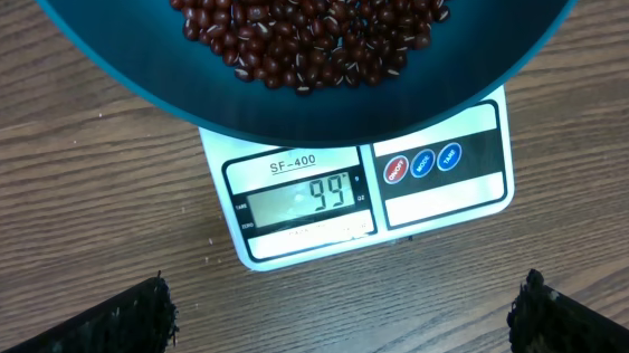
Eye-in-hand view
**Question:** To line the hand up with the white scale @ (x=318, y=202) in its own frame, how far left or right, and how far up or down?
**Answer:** 0.6 inches to the left, then 1.0 inches down

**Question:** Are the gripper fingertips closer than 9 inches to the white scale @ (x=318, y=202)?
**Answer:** Yes

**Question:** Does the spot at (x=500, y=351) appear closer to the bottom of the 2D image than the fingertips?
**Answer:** Yes

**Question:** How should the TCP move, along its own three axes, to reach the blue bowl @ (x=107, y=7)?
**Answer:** 2.9 inches to the left, then 2.7 inches up, then 2.0 inches forward

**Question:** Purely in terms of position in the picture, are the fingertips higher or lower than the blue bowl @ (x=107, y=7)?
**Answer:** Lower

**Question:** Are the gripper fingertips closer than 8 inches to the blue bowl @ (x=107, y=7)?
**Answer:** Yes

